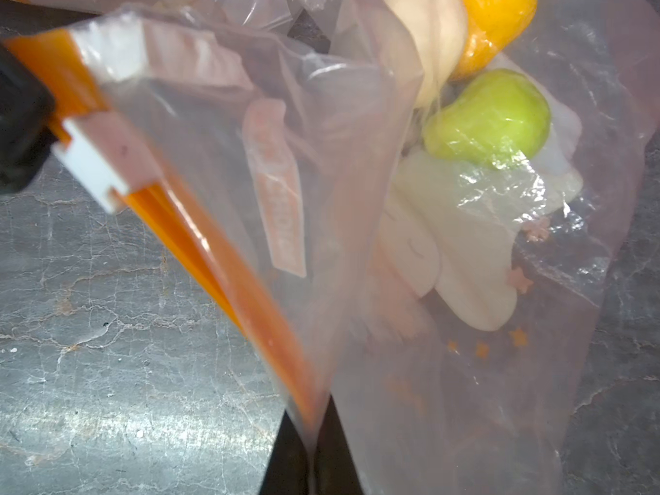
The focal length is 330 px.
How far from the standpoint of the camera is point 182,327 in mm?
241

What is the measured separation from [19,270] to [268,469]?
261 mm

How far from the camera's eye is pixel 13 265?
222mm

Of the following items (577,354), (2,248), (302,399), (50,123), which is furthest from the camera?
(577,354)

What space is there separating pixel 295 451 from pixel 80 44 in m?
0.090

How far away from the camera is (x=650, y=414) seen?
0.310 metres

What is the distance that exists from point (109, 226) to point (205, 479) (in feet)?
0.603

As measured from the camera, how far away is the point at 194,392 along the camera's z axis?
0.238 m

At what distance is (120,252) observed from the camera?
237 millimetres

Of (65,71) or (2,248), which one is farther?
(2,248)

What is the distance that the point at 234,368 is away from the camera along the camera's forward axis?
24.5 cm

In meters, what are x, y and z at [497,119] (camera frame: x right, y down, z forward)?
(0.120, -0.087, 0.239)

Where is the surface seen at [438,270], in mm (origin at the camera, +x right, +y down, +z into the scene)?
(88, 17, 275)

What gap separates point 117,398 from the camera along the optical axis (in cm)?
22.8

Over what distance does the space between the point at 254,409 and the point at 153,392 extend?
0.237ft

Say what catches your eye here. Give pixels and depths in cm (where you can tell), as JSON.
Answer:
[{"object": "green pear", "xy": [489, 119], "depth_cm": 24.0}, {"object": "tabletop", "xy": [27, 319], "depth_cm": 22.1}, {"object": "zip-top bag", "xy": [482, 370]}]

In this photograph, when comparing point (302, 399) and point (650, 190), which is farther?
point (650, 190)

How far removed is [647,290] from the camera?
0.324 m
